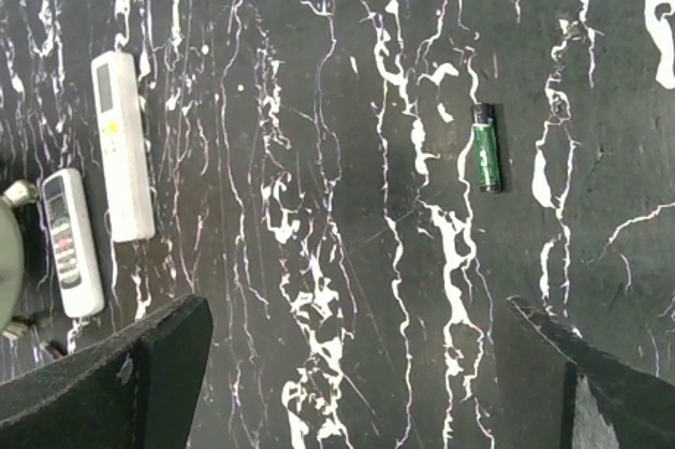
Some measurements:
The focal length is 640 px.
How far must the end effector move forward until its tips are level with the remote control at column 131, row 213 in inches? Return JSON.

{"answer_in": 10.0}

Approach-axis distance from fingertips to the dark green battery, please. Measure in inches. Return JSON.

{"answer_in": 6.5}

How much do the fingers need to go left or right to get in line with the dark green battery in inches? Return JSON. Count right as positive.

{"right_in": 2.3}

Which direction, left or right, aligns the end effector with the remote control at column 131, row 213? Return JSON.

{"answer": "left"}

